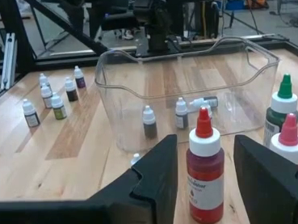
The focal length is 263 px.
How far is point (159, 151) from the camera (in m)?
0.088
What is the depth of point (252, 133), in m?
0.392
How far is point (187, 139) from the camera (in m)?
0.359
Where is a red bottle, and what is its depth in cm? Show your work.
Pixel: (205, 169)
Endpoints: (187, 166), (224, 166)
Span in the image = 224 − 187 = 37 px
True span ≈ 3.3 cm
Distance = focal length × true span / span in the image = 263 × 3.3 / 37 = 23.5 cm
